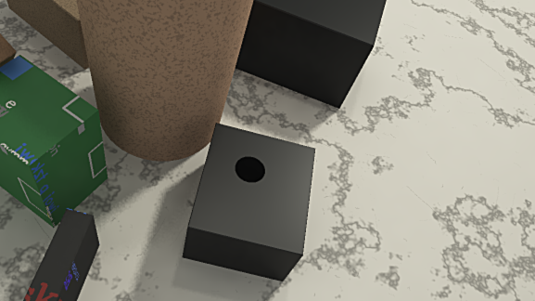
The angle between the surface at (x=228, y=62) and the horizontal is 87°.
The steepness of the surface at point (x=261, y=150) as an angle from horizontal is 0°.
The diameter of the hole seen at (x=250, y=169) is 20 mm.
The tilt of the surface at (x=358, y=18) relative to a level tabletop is 0°.
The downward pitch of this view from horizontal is 53°.
